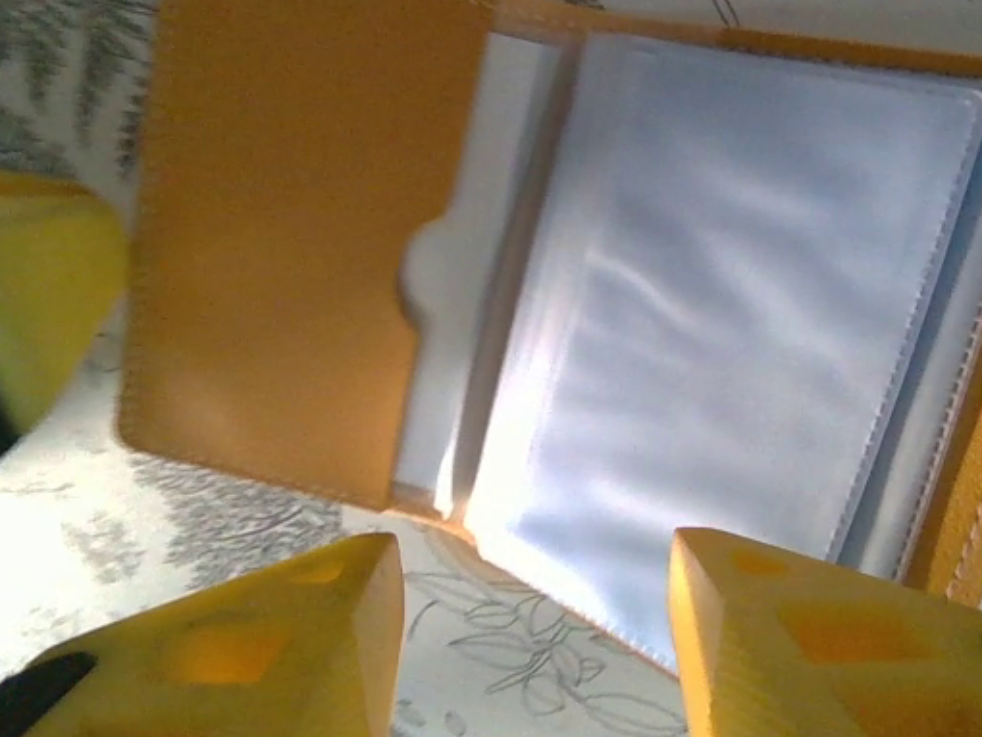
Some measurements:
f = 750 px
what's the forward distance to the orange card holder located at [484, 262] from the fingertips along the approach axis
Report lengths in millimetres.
The gripper's remaining advance to be level with the orange card holder located at [484, 262] is 55 mm.
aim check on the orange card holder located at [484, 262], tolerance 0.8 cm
No.
